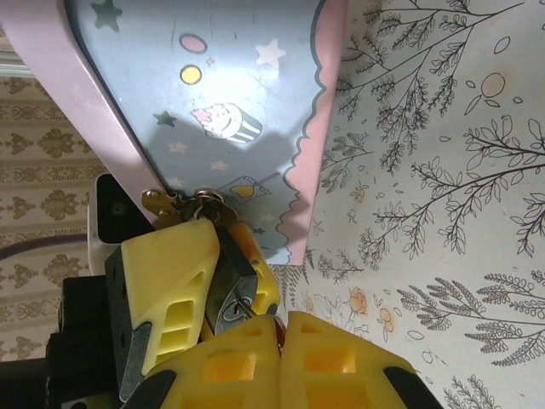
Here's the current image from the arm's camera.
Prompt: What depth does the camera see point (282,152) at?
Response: Close to 10.3 cm.

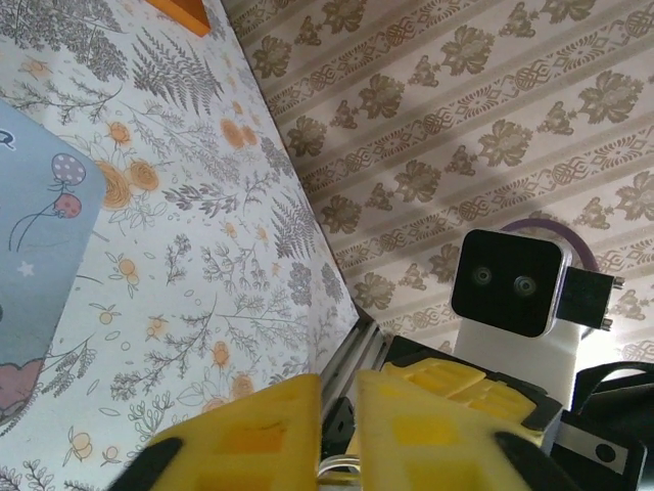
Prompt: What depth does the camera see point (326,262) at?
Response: Close to 59.7 cm.

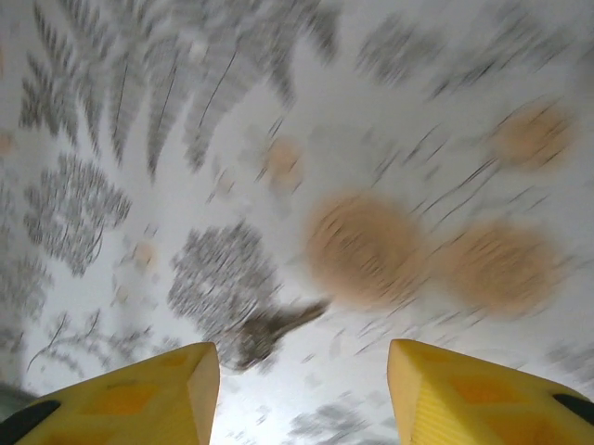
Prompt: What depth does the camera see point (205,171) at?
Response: Close to 13.7 cm.

